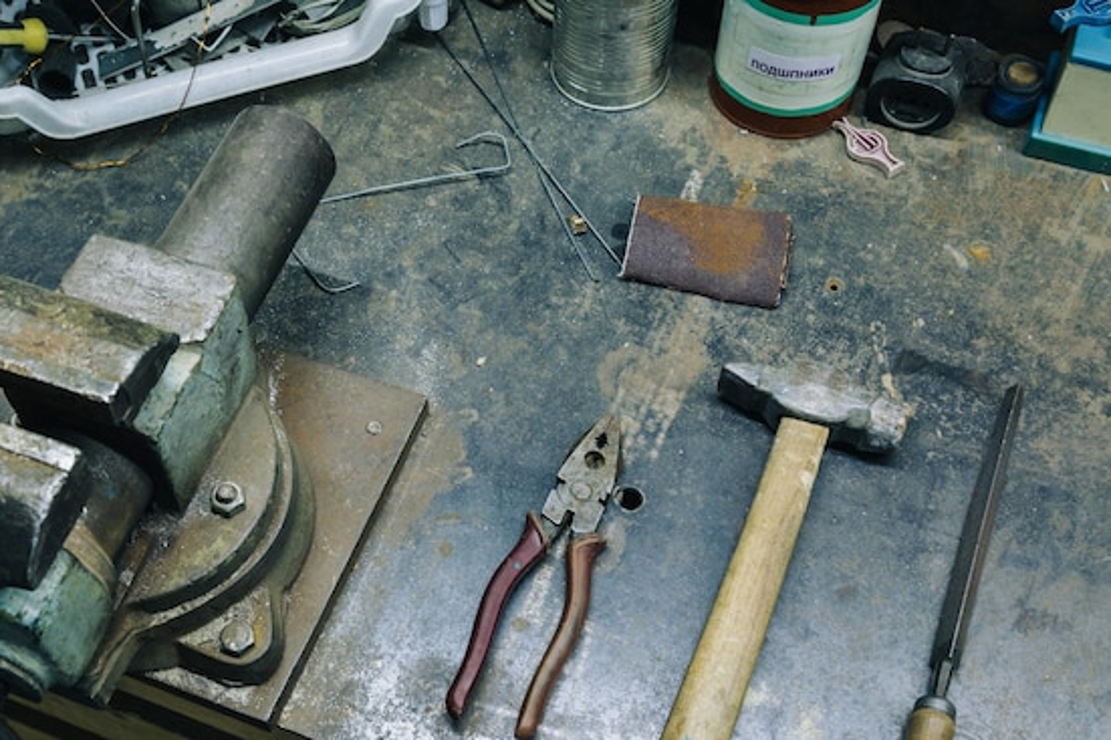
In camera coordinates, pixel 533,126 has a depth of 121.7 centimetres.
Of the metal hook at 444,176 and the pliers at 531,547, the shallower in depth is the pliers.
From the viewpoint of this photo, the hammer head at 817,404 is 105.3 centimetres away.
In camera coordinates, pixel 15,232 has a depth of 118.3 centimetres.
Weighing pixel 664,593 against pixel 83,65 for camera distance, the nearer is pixel 664,593.
